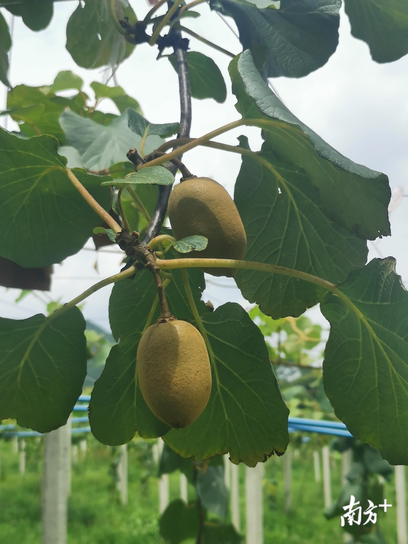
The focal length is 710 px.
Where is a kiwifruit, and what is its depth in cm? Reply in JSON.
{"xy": [174, 371], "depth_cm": 39.9}
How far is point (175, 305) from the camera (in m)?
0.55
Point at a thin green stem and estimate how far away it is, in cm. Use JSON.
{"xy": [245, 266], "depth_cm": 44.4}
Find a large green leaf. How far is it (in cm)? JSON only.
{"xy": [314, 156], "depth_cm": 46.8}
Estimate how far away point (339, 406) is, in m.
0.47
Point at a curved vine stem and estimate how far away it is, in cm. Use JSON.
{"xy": [182, 134], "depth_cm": 50.5}
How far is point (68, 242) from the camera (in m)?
0.55
